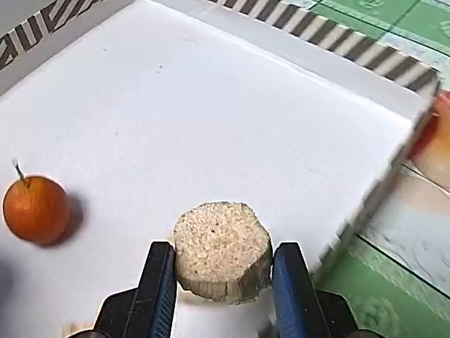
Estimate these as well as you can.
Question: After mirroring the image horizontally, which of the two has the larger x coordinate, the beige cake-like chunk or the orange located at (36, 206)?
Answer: the orange

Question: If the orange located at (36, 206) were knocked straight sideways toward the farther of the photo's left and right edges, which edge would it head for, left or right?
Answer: right

